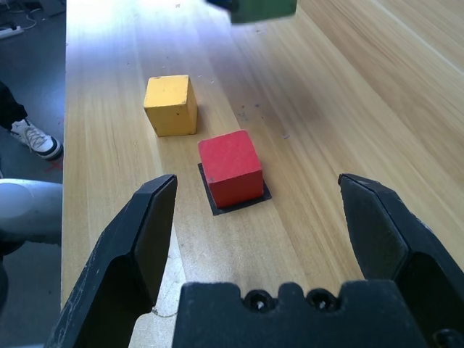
What's the minimum gripper opening that fits around the red block seen at (x=233, y=170)? -> 1.6 in
Edge to edge, how wide is the matte yellow block seen at (x=170, y=104)? -> 2.0 in
Between the red block seen at (x=233, y=170) and the matte yellow block seen at (x=170, y=104), which is nearer the lens? -> the red block
Estimate how far from the lens the shoe seen at (x=40, y=143) is. -> 52.2 in
